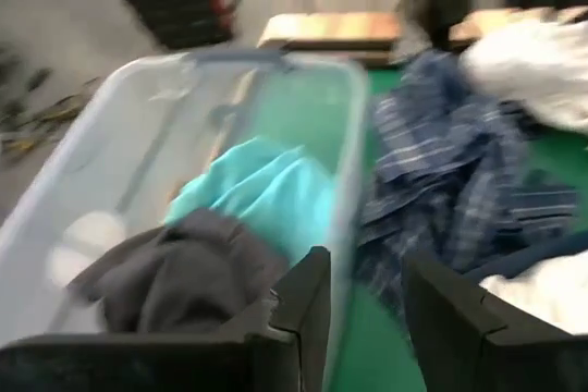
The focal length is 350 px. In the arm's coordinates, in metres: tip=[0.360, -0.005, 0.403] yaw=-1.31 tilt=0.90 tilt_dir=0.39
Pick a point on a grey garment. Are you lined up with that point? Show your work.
Grey garment: pixel (182, 277)
Spot straight below the gripper: (395, 373)
Offset right in the image ≈ -0.174 m
Offset up in the image ≈ 0.060 m
Image right, in the arm's axes = (cos(yaw), sin(yaw)) = (cos(-1.31), sin(-1.31)) = (0.258, -0.966)
Image up, in the arm's axes = (-sin(yaw), cos(yaw)) = (0.966, 0.258)
Move = offset right × image right + offset up × image up = -0.174 × (0.258, -0.966) + 0.060 × (0.966, 0.258) = (0.013, 0.184) m
Target = tip + move = (0.360, -0.005) + (0.013, 0.184) = (0.373, 0.179) m
Distance to move = √(0.013² + 0.184²) = 0.184 m
Lined up (within 0.02 m)? 0.184 ≥ 0.02, so no
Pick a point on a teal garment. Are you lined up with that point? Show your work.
Teal garment: pixel (267, 185)
Spot straight below the gripper: (395, 373)
Offset right in the image ≈ -0.131 m
Offset up in the image ≈ 0.191 m
Image right, in the arm's axes = (cos(yaw), sin(yaw)) = (cos(-1.31), sin(-1.31)) = (0.258, -0.966)
Image up, in the arm's axes = (-sin(yaw), cos(yaw)) = (0.966, 0.258)
Move = offset right × image right + offset up × image up = -0.131 × (0.258, -0.966) + 0.191 × (0.966, 0.258) = (0.151, 0.176) m
Target = tip + move = (0.360, -0.005) + (0.151, 0.176) = (0.511, 0.171) m
Distance to move = √(0.151² + 0.176²) = 0.232 m
Lined up (within 0.02 m)? 0.232 ≥ 0.02, so no
